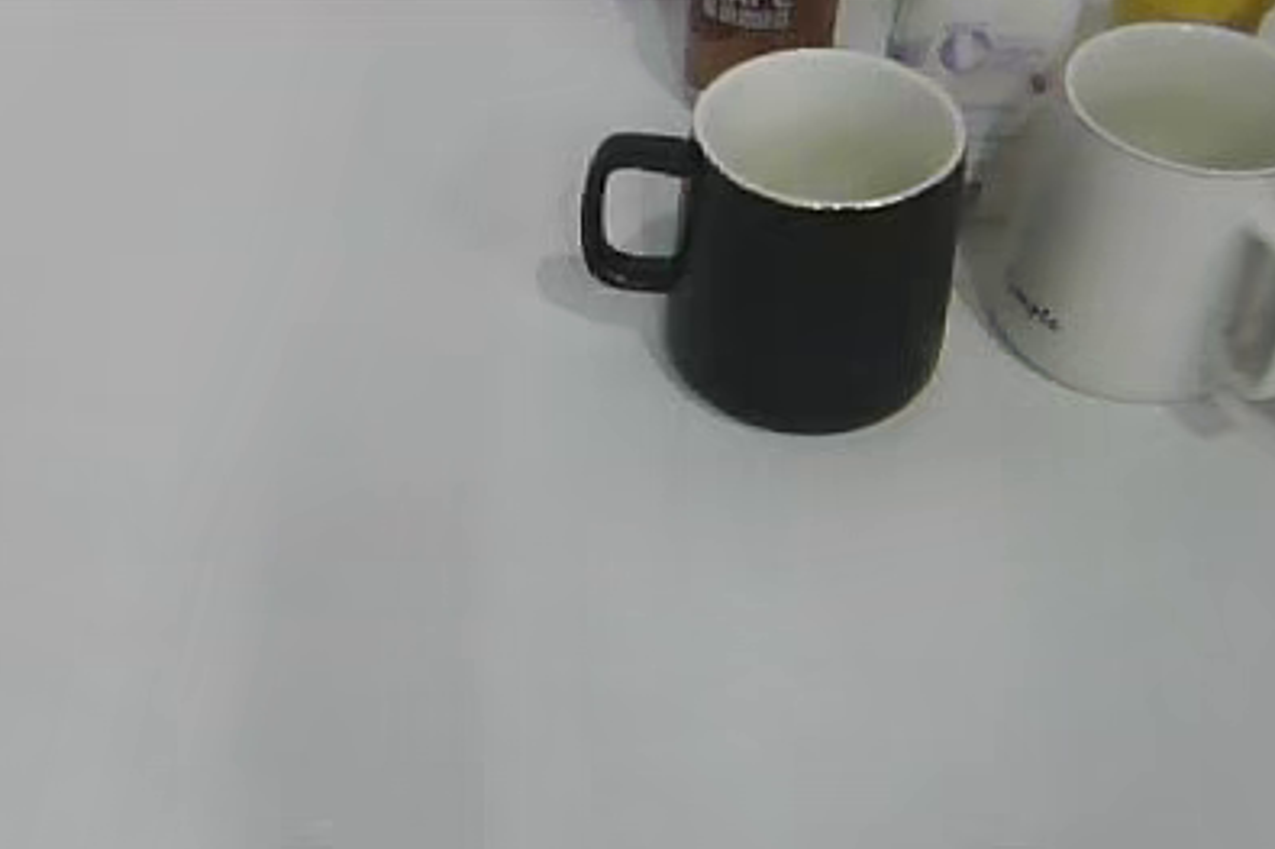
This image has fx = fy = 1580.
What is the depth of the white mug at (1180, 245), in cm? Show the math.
Actual size ≈ 11.5 cm
Opposite edges: (1128, 399), (1251, 39)
Size in pixels = √((1251 - 1128)² + (399 - 39)²) = 380 px
Depth = focal length · actual size / size in pixels = 1580 · 11.5 / 380 = 47.8 cm
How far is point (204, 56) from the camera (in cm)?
63.4
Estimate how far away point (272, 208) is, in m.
0.569
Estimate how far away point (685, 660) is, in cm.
43.3
